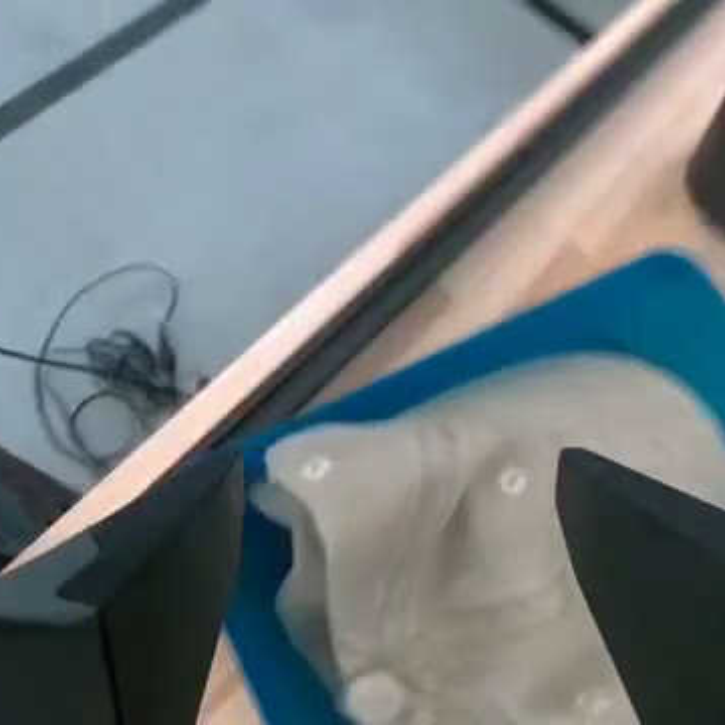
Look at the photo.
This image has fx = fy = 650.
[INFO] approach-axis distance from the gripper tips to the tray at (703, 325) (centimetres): 20.2
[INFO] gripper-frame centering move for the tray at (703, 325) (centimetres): right by 16.0; down by 3.0
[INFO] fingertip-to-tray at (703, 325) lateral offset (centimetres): right by 16.0
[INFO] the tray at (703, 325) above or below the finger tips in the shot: above
